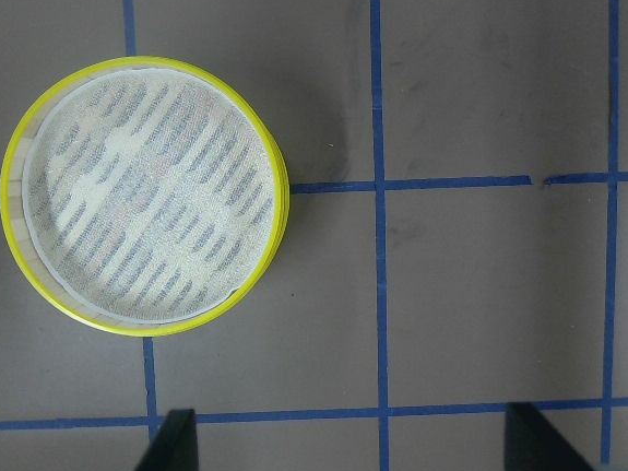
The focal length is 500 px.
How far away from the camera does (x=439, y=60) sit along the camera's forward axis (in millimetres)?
494

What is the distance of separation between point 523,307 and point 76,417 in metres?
0.482

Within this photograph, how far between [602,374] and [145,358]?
1.573ft

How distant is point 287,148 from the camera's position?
1.649ft

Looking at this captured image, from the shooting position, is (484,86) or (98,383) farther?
(98,383)

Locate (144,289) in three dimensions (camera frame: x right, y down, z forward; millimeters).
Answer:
(-144, 46, 430)

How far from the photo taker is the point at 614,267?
51.9cm

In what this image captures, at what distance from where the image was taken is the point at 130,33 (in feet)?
1.604

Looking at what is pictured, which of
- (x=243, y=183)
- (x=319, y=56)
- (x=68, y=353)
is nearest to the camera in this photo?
(x=243, y=183)

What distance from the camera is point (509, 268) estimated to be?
0.519 metres

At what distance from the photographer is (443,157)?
505 mm

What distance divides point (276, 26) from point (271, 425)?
0.408 m

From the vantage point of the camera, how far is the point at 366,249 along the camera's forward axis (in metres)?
0.516

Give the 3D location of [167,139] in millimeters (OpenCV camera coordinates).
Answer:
(-121, -79, 415)

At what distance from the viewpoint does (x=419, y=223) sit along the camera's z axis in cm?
51.3

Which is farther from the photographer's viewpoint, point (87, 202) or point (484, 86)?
point (484, 86)

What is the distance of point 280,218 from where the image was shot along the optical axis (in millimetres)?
389

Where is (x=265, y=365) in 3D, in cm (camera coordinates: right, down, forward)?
(-5.0, 13.6, 53.0)

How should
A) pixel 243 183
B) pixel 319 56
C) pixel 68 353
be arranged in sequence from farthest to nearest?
pixel 68 353, pixel 319 56, pixel 243 183

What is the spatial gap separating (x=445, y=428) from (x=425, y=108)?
13.17 inches

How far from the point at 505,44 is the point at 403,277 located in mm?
251

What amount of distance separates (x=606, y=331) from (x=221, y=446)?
423 millimetres
